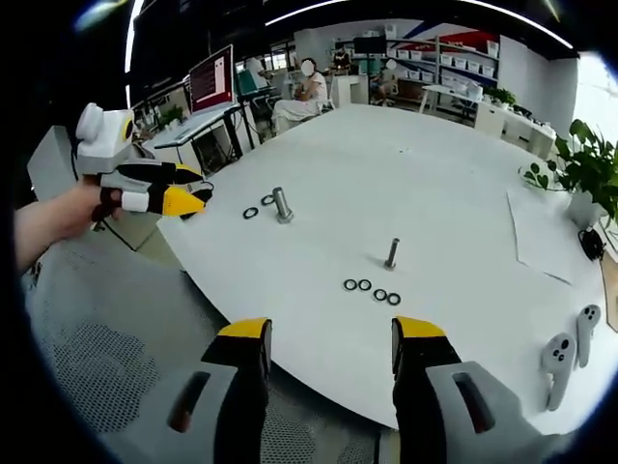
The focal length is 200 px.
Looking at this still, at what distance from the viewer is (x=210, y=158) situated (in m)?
2.249

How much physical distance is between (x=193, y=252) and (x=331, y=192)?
31.7 cm

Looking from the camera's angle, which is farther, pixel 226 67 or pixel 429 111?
pixel 429 111

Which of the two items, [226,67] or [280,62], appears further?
[280,62]

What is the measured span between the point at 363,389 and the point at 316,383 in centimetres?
5.5

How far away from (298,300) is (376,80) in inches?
183.58

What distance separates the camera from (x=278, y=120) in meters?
2.120

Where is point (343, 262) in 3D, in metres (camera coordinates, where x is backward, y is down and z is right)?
(-0.303, 0.048, 0.029)

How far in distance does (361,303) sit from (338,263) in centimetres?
7.3

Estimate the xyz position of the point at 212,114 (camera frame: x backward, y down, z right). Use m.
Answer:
(-0.558, -0.408, -0.392)

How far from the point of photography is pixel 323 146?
0.611 meters

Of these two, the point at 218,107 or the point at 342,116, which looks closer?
the point at 218,107

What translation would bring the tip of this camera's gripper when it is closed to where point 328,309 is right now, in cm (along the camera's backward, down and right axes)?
(-12.6, 4.9, -0.5)

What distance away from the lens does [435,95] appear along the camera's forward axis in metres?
3.497

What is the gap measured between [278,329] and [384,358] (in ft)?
0.455

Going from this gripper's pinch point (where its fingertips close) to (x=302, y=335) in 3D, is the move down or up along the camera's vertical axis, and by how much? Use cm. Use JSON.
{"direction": "down", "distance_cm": 7.7}

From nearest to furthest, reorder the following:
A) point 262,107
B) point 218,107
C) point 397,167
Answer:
point 397,167 → point 218,107 → point 262,107

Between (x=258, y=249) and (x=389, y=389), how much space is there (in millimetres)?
292

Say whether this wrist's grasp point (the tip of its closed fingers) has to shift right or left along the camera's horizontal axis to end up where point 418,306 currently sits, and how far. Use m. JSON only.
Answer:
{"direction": "right", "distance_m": 0.115}

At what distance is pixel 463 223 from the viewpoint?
0.325m

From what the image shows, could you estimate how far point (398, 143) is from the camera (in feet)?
1.914

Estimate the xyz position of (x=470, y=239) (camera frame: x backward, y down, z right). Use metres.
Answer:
(-0.299, 0.016, 0.264)

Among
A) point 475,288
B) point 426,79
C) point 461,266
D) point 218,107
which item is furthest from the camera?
point 426,79

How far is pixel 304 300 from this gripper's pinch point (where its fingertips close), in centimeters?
14.9

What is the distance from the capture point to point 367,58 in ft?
9.507

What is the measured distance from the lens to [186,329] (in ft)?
0.745

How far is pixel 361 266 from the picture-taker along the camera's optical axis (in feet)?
0.965
